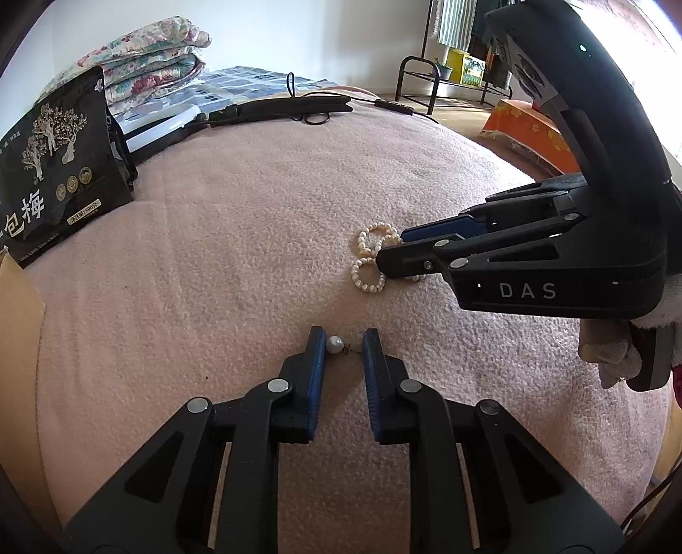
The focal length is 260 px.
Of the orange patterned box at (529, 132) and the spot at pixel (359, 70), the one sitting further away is the spot at pixel (359, 70).
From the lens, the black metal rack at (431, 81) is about 52.4 inches away.
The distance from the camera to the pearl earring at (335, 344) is 4.7 inches.
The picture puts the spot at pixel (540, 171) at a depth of 44.3 inches.
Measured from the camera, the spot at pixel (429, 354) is 4.8 inches away.
